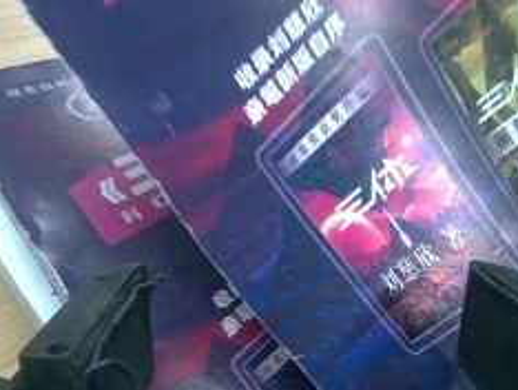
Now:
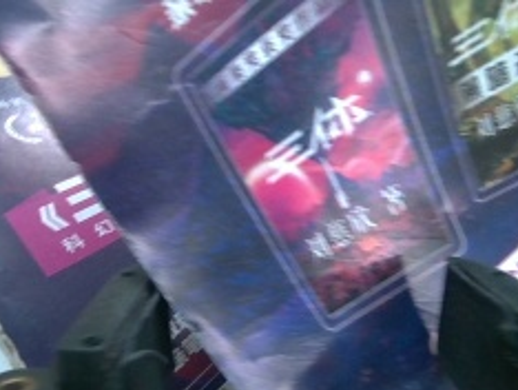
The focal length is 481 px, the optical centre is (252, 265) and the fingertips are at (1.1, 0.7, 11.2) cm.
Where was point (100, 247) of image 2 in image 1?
[157, 219]
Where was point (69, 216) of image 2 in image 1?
[127, 189]
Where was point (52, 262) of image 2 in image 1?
[112, 233]
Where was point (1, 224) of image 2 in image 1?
[65, 198]
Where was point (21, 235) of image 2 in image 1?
[83, 208]
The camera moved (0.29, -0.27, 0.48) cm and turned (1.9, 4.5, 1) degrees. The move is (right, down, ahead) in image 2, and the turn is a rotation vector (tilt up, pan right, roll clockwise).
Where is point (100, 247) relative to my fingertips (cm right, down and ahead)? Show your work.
Match in image 1: (157, 219)
Lens distortion: small
With the camera's turn undone = (157, 219) rotated by (-1.9, -4.5, -1) degrees = (117, 236)
Shift in x = 117 - 100 = 17 px
Pixels from centre = 117 - 252 = -135 px
Depth = (focal length · move right - pixels from centre · move ahead) / shift = (481 · 0.29 - (-135) · 0.48) / 17 = (139.49 - (-64.8)) / 17 = 204.29 / 17 = 12.0 cm
Right of the camera = (x - centre x) · depth / focal length = (100 - 252) · 12.0 / 481 = -3.8 cm
Down from the camera = (y - centre y) · depth / focal length = (247 - 265) · 12.0 / 481 = -0.4 cm
Offset = (right, down, depth) - fingertips = (-3.8, -0.4, 12.0) - (1.1, 0.7, 11.2) = (-4.9, -1.1, 0.8) cm
Between the fingers? maybe
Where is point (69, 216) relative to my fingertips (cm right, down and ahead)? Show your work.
Match in image 1: (127, 189)
Lens distortion: small
With the camera's turn undone = (127, 189) rotated by (-1.9, -4.5, -1) degrees = (85, 206)
Shift in x = 85 - 69 = 16 px
Pixels from centre = 85 - 252 = -167 px
Depth = (focal length · move right - pixels from centre · move ahead) / shift = (481 · 0.29 - (-167) · 0.48) / 16 = (139.49 - (-80.16)) / 16 = 219.65 / 16 = 13.7 cm
Right of the camera = (x - centre x) · depth / focal length = (69 - 252) · 13.7 / 481 = -5.2 cm
Down from the camera = (y - centre y) · depth / focal length = (216 - 265) · 13.7 / 481 = -1.4 cm
Offset = (right, down, depth) - fingertips = (-5.2, -1.4, 13.7) - (1.1, 0.7, 11.2) = (-6.3, -2.1, 2.5) cm
Between the fingers? no
